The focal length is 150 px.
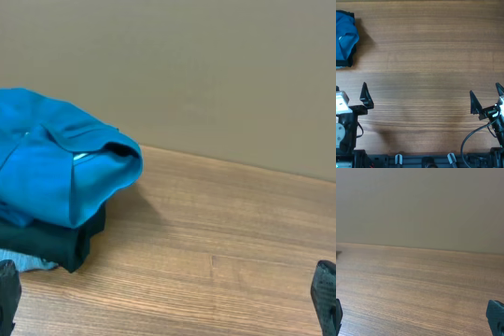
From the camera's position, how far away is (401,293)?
0.399m

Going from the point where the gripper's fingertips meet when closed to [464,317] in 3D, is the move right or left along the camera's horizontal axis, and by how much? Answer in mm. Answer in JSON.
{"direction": "right", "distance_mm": 95}

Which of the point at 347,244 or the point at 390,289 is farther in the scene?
the point at 347,244

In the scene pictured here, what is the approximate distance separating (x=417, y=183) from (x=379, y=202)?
183 millimetres

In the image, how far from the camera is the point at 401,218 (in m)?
0.630

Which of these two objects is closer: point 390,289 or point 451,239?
point 390,289

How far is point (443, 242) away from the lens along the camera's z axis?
2.046 ft

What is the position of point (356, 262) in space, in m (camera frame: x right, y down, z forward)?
(-0.241, 0.040, 0.568)

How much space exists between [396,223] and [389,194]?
11.9 centimetres

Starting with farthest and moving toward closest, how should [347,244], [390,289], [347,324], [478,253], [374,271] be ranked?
[347,244]
[478,253]
[374,271]
[390,289]
[347,324]

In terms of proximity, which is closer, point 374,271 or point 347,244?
point 374,271

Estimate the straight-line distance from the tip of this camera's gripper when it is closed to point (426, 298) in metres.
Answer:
0.296

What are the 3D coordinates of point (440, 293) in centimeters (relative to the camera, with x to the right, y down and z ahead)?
(5.4, 10.8, 39.4)

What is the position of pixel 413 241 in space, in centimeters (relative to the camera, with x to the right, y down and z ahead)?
(-2.9, -4.8, 66.1)

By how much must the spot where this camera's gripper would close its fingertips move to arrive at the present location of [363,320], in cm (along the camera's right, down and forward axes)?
(-12.0, 11.4, 22.8)

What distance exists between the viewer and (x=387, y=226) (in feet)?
2.188

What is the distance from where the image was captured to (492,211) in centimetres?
51.9

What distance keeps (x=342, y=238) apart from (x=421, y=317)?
64.6 centimetres

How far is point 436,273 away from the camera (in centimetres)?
48.2

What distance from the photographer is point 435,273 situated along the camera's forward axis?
0.480 meters

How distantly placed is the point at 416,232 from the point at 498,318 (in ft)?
1.875

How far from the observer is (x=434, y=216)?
0.587 meters

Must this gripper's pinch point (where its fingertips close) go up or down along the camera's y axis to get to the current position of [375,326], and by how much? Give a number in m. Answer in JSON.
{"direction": "down", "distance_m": 0.118}

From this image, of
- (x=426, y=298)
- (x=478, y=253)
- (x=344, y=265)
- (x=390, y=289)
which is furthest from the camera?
(x=478, y=253)

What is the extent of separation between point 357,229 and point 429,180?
410 millimetres

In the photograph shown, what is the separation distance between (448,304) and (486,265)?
23.1cm

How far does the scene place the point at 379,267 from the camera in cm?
52.8
